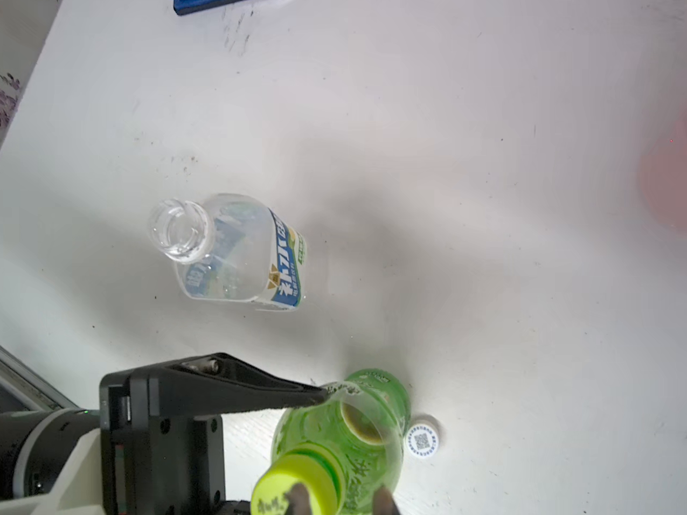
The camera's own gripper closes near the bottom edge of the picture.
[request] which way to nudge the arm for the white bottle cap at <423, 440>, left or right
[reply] Right
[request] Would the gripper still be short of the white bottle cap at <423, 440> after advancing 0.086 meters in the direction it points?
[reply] Yes
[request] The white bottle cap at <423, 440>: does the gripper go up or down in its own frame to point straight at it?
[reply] Down
